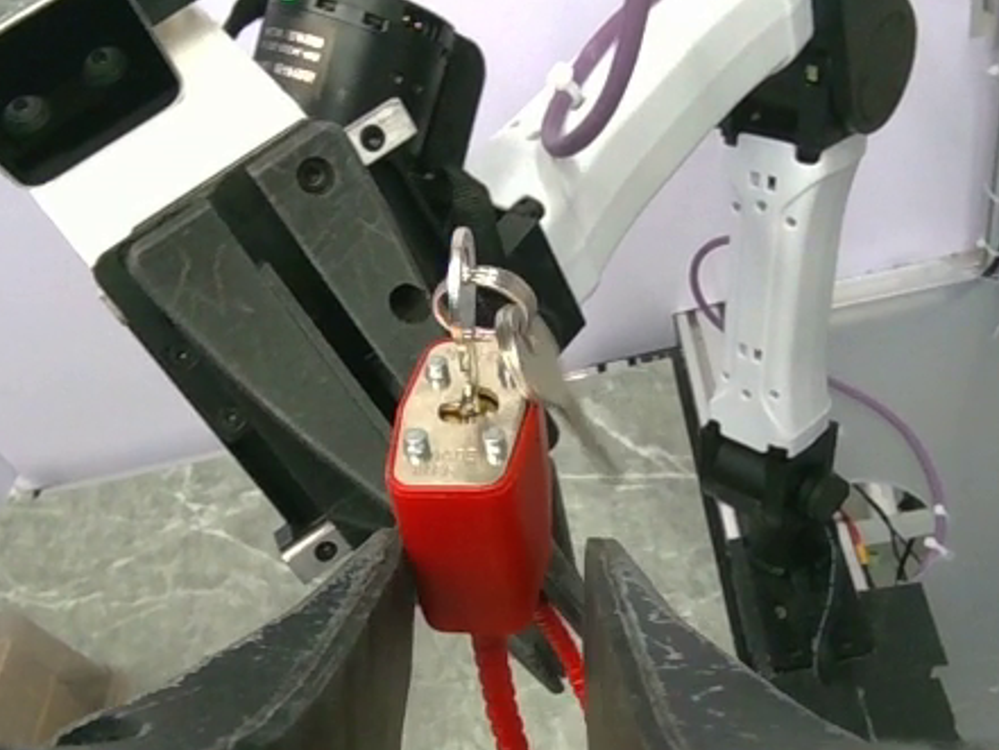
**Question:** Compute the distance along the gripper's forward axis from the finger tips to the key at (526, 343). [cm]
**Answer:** 1.5 cm in the pointing direction.

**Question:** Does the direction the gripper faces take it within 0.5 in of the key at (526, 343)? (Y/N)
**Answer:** N

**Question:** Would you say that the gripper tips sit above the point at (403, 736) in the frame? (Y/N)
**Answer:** Y.

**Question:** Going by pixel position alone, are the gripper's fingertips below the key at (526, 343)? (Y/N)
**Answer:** Y.

